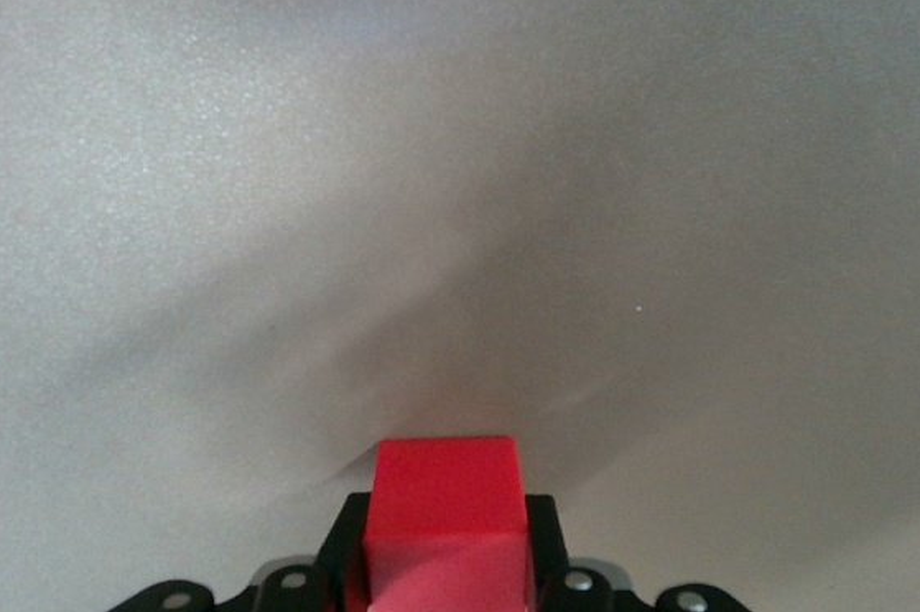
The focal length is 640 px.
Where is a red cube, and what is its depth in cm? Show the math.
Location: (450, 538)
Endpoints: (364, 546), (528, 537)
Size in pixels = sqrt((528 - 364)**2 + (546 - 537)**2) = 164 px
Real size ~ 3.6 cm
Depth = focal length * real size / size in pixels = 640 * 3.6 / 164 = 14.0 cm
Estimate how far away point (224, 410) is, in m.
0.154
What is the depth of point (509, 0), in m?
0.122
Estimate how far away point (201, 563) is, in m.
0.173
